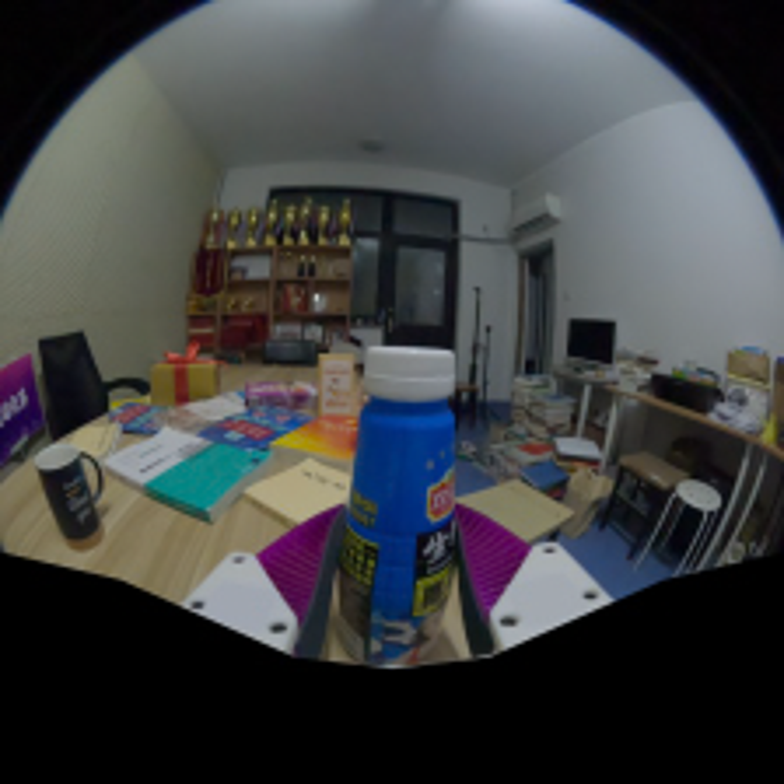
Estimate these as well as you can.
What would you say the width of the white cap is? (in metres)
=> Approximately 0.02 m.
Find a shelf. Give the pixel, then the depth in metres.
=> (281, 267), 2.94 m
